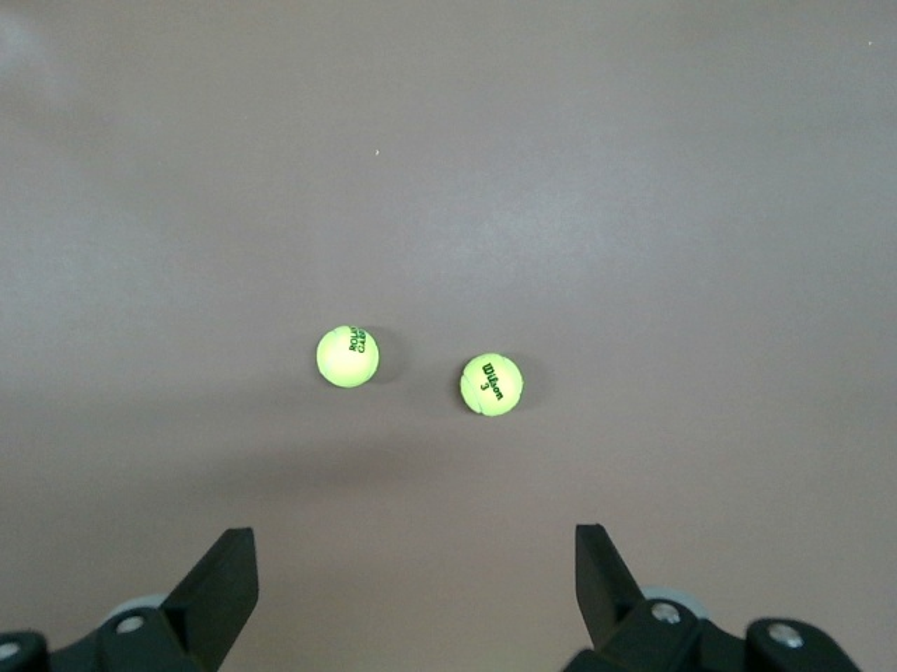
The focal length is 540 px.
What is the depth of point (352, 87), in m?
0.611
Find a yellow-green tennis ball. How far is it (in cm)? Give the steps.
Location: (346, 349)
Edge pixels: (348, 326), (348, 387)
Size in the image = 387 - 326 = 61 px
True size ≈ 6.4 cm
Distance = focal length · true size / size in the image = 540 · 6.4 / 61 = 56.7 cm
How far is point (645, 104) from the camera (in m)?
0.615
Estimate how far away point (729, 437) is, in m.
0.645
